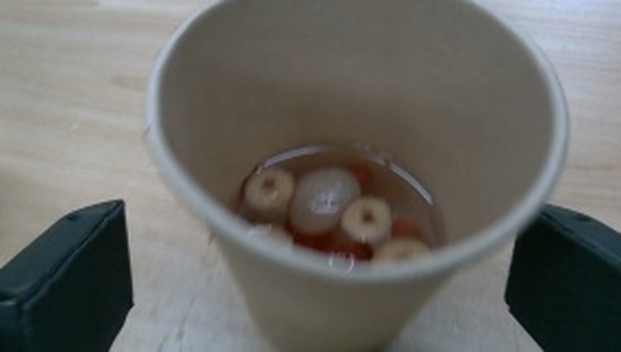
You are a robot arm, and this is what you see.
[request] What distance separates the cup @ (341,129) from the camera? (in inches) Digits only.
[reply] 5.4
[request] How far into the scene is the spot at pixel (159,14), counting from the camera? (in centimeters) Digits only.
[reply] 23.6
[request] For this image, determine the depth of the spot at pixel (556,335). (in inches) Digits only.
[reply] 3.3
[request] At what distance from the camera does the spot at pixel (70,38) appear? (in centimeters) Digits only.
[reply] 22.4
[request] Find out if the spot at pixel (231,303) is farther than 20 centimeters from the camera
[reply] No.
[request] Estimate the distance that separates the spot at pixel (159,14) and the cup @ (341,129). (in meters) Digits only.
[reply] 0.146
